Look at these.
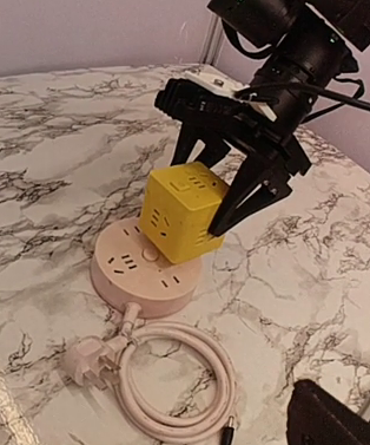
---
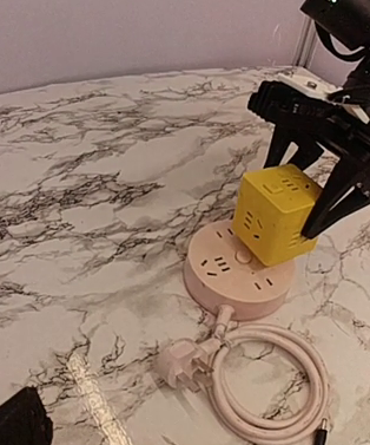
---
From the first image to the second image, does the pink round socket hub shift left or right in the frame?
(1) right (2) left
1
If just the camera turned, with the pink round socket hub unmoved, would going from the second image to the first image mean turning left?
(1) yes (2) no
2
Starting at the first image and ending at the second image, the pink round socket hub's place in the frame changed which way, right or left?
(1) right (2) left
1
